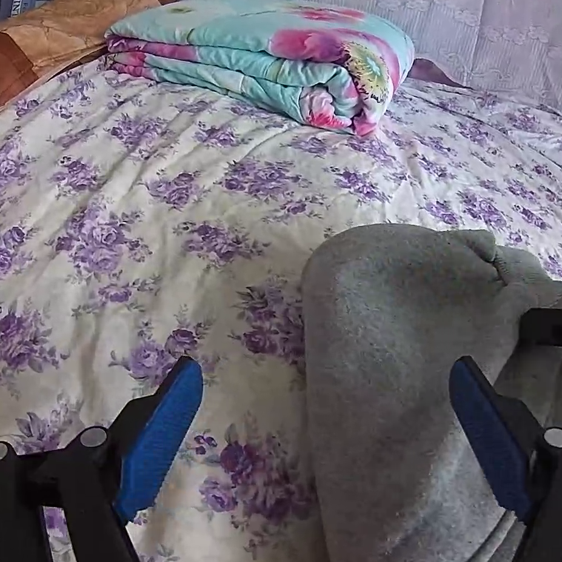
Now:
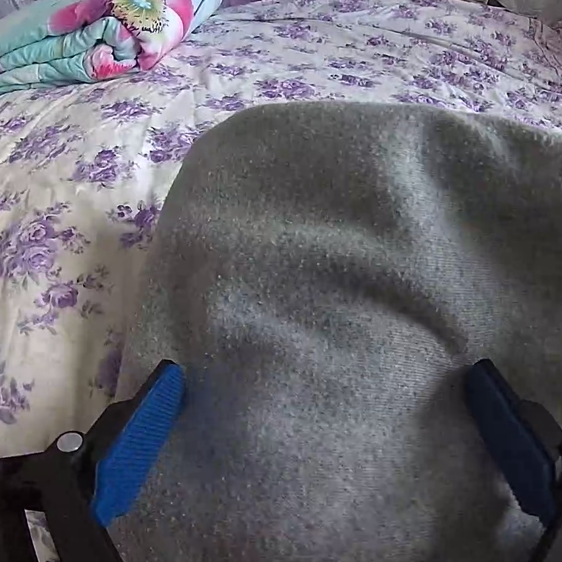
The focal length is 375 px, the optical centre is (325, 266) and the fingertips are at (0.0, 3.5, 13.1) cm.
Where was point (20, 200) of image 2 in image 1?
[263, 254]
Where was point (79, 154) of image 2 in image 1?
[327, 226]
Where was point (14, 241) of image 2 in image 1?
[271, 305]
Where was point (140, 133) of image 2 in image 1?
[378, 222]
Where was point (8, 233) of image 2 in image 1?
[260, 293]
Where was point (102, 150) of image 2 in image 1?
[346, 229]
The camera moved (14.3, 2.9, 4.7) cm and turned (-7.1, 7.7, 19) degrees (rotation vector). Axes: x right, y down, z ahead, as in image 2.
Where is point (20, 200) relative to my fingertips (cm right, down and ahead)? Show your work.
Same point in image 1: (263, 254)
Lens distortion: too large to triangulate
Depth ~ 20.3 cm
Right of the camera ~ -22.3 cm
Down from the camera ~ -4.8 cm
Offset = (right, down, depth) - fingertips = (-22.3, -4.8, 20.3) - (0.0, 3.5, 13.1) = (-22.3, -8.3, 7.2) cm
Would closing now pinch that exact spot? no
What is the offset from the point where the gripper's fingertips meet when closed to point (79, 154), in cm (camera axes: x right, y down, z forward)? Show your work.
Same point in image 1: (327, 226)
Lens distortion: too large to triangulate
Depth ~ 24.4 cm
Right of the camera ~ -19.8 cm
Down from the camera ~ -9.0 cm
Offset = (right, down, depth) - fingertips = (-19.8, -9.0, 24.4) - (0.0, 3.5, 13.1) = (-19.8, -12.5, 11.3) cm
Would closing now pinch that exact spot? no
